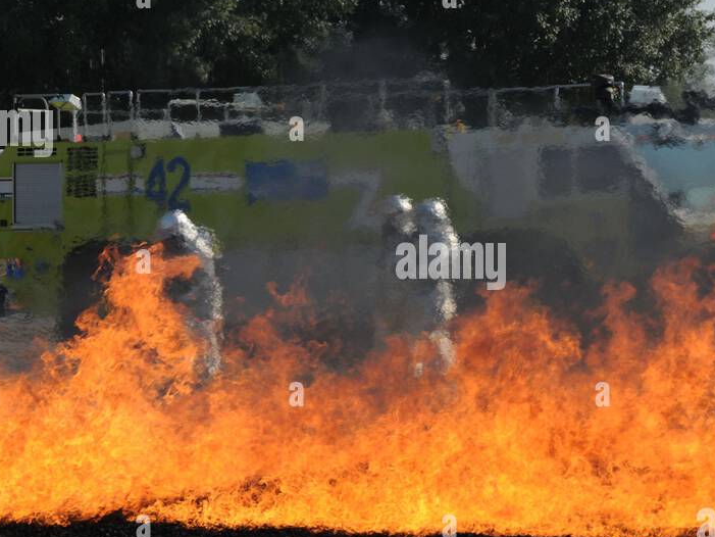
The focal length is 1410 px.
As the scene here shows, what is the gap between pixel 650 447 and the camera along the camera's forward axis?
11.3m

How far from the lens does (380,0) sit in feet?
138

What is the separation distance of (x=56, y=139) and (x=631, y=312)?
9201 millimetres

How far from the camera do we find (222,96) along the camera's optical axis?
2017 centimetres

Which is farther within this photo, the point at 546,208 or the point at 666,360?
the point at 546,208

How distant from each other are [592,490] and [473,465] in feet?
3.24

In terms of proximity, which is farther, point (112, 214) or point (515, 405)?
point (112, 214)

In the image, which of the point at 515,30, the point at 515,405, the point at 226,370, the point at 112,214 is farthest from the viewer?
the point at 515,30

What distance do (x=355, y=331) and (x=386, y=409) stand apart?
10.4 ft

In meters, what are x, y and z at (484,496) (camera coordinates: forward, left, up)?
(10.41, -0.95, -1.70)

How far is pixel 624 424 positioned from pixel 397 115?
7.50 meters

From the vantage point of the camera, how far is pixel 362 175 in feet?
59.4

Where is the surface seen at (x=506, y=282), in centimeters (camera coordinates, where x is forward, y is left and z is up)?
(1647, -175, -16)

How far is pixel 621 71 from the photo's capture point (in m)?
41.0

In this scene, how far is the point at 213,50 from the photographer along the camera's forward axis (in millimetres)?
36633

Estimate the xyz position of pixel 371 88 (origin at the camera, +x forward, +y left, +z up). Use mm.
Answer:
(18812, -194, 2391)

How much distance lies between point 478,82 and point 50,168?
21246 mm

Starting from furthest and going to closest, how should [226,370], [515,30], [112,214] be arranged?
[515,30], [112,214], [226,370]

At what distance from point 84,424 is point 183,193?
7.20m

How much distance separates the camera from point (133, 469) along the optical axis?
1150 cm

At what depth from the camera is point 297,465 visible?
11452 mm

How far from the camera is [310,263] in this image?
58.3 feet
